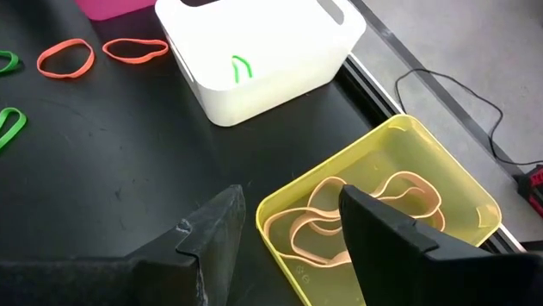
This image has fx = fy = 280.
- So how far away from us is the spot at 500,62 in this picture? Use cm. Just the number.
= 161.9
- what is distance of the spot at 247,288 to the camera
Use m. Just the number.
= 0.252
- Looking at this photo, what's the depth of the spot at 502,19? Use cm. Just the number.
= 178.7
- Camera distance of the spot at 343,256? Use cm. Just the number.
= 24.9
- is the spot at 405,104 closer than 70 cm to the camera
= no
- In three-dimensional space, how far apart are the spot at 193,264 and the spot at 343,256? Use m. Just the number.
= 0.222
